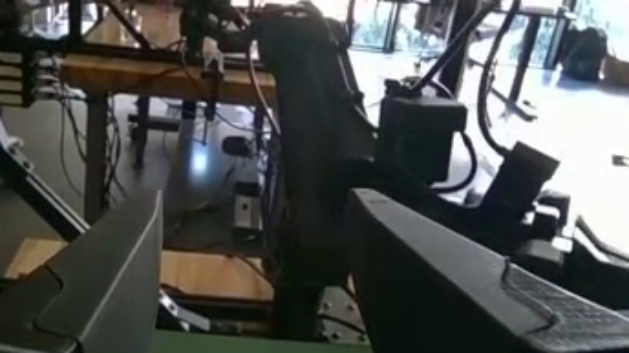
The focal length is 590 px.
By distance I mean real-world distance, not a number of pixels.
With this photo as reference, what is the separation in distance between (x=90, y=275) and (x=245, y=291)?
738 millimetres

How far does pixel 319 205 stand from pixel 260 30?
20.2 centimetres

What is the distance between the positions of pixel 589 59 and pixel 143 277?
4.980 m

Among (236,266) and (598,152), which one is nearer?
(236,266)

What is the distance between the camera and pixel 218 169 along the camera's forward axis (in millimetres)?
2813

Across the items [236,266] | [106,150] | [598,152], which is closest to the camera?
[236,266]

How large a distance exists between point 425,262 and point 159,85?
1.625 metres

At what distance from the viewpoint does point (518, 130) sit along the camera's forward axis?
13.722 ft

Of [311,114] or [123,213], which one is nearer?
[123,213]

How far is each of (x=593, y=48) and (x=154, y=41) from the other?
3.766 m

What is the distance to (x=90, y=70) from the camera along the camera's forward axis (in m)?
1.594

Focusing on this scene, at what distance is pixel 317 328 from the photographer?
0.715m

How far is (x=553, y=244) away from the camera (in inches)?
17.27

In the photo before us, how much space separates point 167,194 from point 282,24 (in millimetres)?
1996

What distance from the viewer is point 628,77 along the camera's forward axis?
14.811 ft

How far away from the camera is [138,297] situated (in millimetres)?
79

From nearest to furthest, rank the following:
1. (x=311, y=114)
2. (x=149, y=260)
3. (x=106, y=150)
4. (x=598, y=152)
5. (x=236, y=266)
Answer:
(x=149, y=260) → (x=311, y=114) → (x=236, y=266) → (x=106, y=150) → (x=598, y=152)

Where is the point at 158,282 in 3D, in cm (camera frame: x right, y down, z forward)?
(-2.6, 1.8, 9.7)

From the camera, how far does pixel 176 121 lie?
3077mm

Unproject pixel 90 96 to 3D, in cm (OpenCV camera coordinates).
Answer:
(-65.2, -23.2, 164.3)

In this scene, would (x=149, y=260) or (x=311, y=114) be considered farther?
(x=311, y=114)

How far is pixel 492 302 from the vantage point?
0.072 m

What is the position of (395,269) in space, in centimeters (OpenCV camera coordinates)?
(1.1, 1.3, 9.1)
